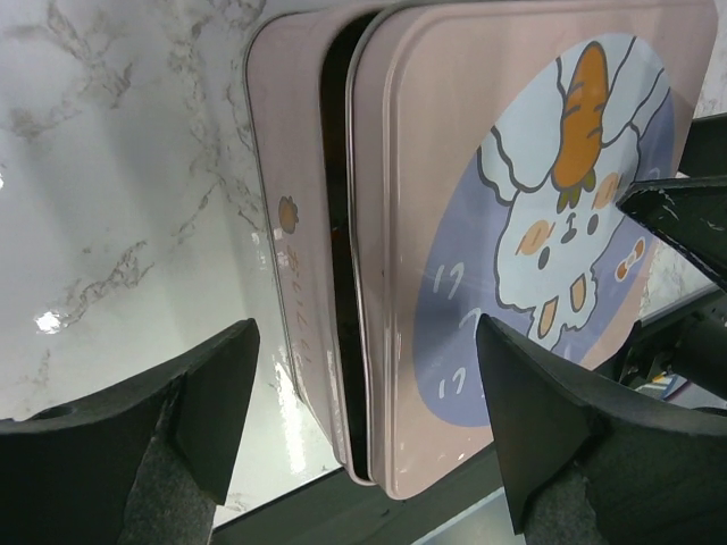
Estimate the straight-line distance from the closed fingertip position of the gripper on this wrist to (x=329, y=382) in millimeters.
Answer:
29

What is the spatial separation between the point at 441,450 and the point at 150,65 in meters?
0.17

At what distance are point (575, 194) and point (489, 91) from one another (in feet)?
0.23

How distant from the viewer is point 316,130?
11.6cm

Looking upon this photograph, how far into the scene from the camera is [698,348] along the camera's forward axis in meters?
0.41

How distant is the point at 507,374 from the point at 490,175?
0.190ft

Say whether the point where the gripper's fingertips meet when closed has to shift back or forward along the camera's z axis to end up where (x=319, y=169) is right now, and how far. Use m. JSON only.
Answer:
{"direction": "back", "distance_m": 0.029}

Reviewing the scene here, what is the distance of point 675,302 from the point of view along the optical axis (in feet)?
1.40

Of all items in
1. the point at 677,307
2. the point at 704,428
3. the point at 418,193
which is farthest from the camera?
the point at 677,307

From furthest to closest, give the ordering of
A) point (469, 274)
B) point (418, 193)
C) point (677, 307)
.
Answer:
point (677, 307)
point (469, 274)
point (418, 193)

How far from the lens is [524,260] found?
0.16 metres

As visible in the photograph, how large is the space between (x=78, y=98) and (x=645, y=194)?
0.20 metres

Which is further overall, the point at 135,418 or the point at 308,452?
the point at 308,452

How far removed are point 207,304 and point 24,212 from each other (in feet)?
0.22

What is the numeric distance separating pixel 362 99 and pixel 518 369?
0.08 metres

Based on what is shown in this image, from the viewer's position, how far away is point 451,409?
0.17 metres

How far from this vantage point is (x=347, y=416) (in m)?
0.17

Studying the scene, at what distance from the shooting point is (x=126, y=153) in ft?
0.47

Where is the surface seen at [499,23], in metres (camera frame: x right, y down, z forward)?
(0.033, -0.063, 0.111)

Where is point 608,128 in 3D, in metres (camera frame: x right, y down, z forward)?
(0.087, -0.053, 0.161)

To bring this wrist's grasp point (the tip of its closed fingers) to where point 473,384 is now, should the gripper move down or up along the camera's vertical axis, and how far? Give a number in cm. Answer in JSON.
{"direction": "down", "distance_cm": 2.5}

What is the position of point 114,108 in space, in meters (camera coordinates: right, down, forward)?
(-0.080, -0.052, 0.137)

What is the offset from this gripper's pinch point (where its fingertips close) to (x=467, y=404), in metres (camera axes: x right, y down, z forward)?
(0.042, 0.035, 0.033)

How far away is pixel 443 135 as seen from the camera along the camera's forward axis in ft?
0.38

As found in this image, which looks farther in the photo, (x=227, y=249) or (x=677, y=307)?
(x=677, y=307)

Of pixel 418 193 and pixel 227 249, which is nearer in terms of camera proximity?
pixel 418 193

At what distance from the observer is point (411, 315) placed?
0.447 ft
